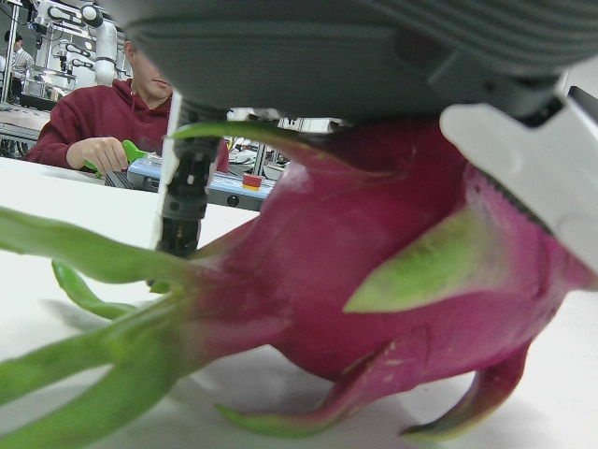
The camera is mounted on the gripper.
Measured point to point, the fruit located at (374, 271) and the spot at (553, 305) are 6 cm apart.
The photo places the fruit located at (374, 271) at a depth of 11 cm.
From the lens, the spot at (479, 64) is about 7 cm away.
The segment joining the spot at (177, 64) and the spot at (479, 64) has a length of 6 cm.
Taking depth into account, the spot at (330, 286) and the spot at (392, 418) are 7 cm apart.
